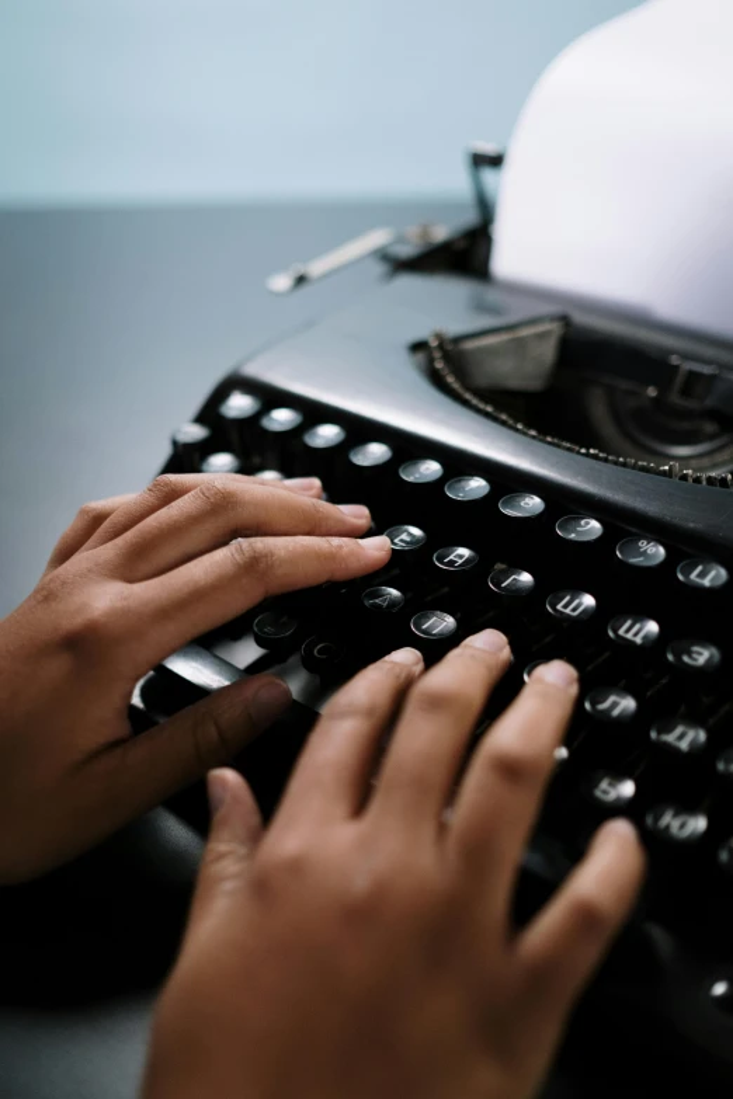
Estimate depth: the metal lever at (332, 260).
0.637 meters
Tell me how far into the scene pixel (362, 425) sits, measured from the camera.
0.468 meters
Estimate the distance from the camera to pixel (681, 114).
0.474 meters
Would you say pixel (44, 371) or pixel (222, 108) is farther from the camera?
pixel (222, 108)
Q: distance between pixel (222, 108) and the metal lever at (332, 260)?
0.196 meters
